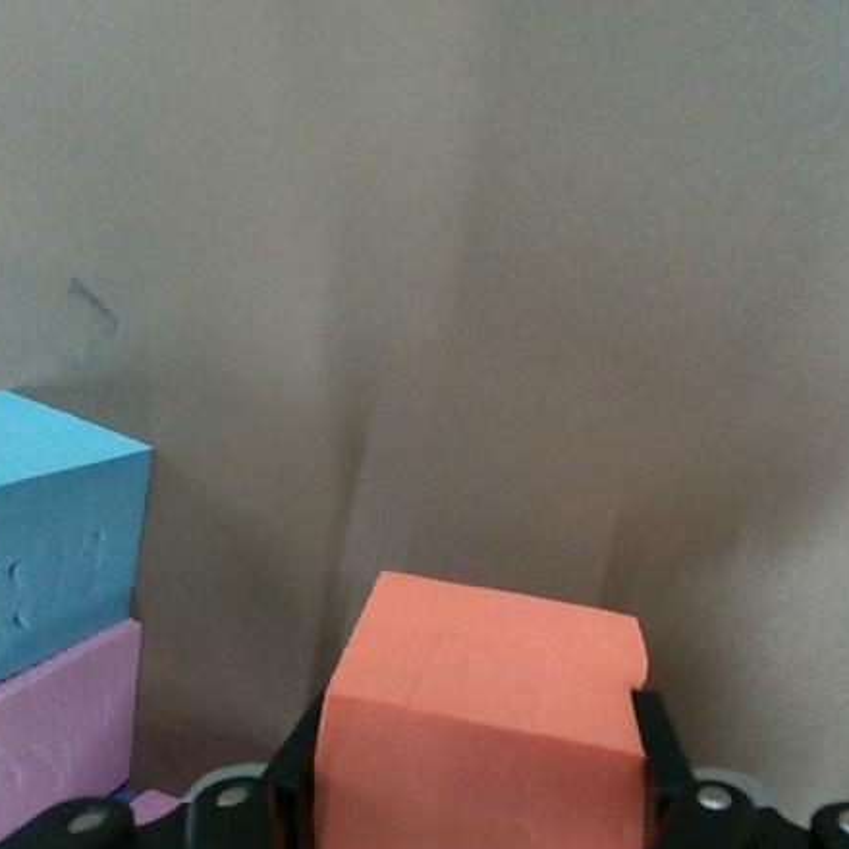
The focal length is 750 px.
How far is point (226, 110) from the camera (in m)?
0.204
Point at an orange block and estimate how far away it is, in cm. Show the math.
Location: (481, 761)
Edge pixels: (320, 746), (643, 787)
Span in pixels = sqrt((643 - 320)**2 + (787 - 746)**2) = 326 px
Real span ~ 5.4 cm
Depth = focal length * real span / span in pixels = 750 * 5.4 / 326 = 12.4 cm
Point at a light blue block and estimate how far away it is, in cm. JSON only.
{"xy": [26, 491], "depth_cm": 19.1}
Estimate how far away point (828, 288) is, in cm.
17.5
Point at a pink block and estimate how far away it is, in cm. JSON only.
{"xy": [39, 741], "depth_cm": 21.6}
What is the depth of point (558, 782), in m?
0.123
